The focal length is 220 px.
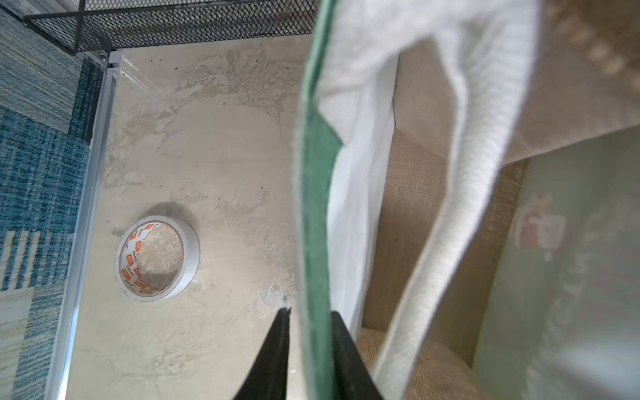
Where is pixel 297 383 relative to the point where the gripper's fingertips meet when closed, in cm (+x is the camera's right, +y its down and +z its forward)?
(-1.3, 14.3, 14.9)

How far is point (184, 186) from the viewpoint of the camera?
0.299 meters

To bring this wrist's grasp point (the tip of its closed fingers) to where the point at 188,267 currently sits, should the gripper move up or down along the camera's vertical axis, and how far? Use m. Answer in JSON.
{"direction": "down", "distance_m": 0.029}

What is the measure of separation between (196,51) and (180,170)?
175 mm

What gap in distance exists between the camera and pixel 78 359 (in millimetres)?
270

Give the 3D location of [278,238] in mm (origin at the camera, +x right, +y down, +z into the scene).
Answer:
(-38, 50, 274)

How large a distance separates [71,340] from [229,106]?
346 millimetres

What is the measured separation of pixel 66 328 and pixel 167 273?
0.652 ft

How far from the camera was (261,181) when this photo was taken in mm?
290

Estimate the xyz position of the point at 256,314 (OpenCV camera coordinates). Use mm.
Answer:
(-61, 131, 261)

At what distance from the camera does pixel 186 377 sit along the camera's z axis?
0.255 metres

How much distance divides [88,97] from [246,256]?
0.365m

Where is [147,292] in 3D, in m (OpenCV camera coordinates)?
(-0.188, 0.107, 0.260)

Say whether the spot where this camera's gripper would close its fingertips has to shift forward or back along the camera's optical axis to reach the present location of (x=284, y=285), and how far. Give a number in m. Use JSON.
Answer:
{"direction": "forward", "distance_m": 0.168}

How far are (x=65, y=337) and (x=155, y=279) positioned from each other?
0.615 feet

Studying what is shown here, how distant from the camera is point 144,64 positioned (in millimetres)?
345

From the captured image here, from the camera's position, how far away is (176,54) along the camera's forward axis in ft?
1.121

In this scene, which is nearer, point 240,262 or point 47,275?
point 240,262

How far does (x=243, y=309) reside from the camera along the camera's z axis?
0.862ft

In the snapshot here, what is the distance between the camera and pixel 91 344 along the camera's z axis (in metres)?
0.272

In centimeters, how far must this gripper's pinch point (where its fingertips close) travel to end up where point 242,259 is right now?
19.8

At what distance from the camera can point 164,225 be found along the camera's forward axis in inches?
11.42

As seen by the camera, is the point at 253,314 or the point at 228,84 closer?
the point at 253,314

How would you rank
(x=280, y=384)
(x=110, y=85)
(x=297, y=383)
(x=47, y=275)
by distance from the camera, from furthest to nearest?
1. (x=110, y=85)
2. (x=47, y=275)
3. (x=297, y=383)
4. (x=280, y=384)

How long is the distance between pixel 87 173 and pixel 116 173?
102 mm

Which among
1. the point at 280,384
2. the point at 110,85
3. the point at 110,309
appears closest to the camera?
the point at 280,384

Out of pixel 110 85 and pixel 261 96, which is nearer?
pixel 261 96
